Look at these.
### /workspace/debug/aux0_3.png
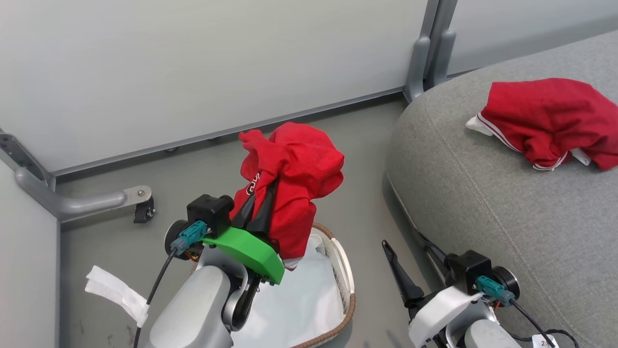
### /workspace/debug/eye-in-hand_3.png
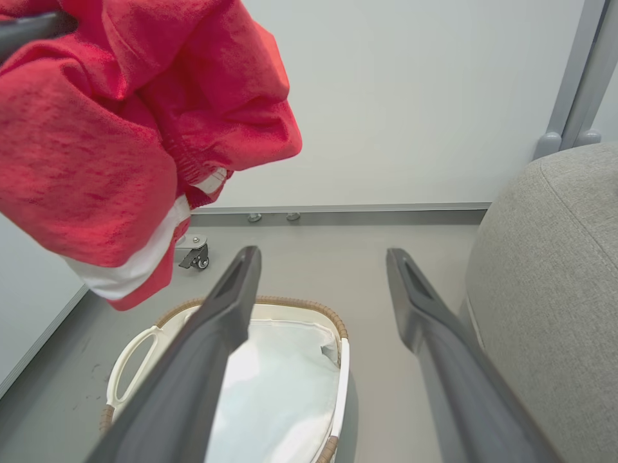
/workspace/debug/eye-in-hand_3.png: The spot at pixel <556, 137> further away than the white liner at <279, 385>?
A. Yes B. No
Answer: A.
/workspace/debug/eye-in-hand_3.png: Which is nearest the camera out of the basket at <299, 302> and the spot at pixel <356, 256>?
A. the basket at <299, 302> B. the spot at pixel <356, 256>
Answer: A.
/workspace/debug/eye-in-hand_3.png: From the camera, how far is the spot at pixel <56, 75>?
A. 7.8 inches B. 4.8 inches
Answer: B.
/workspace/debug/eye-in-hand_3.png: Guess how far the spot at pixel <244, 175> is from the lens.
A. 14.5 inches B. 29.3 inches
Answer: B.
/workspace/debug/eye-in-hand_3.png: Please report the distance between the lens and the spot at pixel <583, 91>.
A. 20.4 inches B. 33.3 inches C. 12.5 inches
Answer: A.
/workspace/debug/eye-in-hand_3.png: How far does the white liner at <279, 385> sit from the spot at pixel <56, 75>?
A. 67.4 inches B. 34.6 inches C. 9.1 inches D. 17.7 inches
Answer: D.
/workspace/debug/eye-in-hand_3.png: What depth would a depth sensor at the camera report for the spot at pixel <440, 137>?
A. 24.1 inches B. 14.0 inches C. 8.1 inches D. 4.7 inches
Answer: A.
